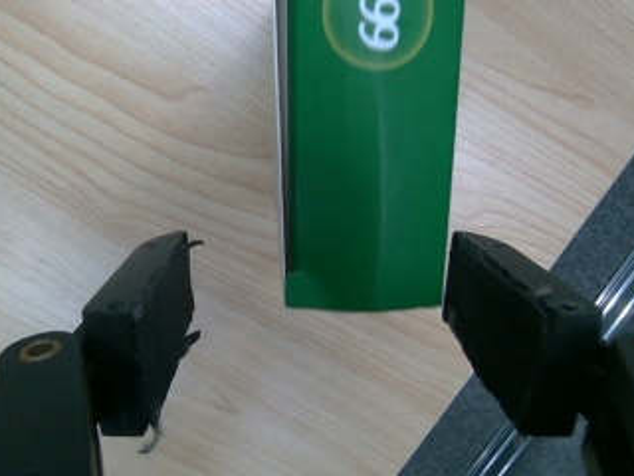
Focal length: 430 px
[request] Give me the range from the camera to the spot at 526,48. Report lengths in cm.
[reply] 21.1 cm
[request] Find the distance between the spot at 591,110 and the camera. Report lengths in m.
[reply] 0.221 m
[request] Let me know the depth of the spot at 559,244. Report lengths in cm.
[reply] 23.4 cm
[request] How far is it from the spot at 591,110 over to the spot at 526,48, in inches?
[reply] 1.8 in
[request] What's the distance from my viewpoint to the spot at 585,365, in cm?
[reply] 7.2 cm
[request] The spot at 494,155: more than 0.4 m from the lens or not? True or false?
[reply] False
